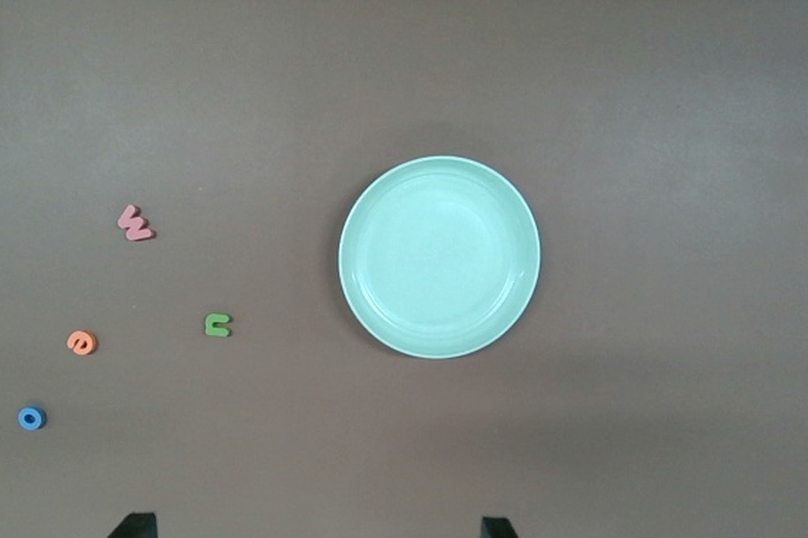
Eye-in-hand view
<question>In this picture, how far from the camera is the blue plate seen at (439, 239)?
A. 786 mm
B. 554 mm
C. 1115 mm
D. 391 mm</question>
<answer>B.</answer>
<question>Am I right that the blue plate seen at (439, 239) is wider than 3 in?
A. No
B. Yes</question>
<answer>B.</answer>
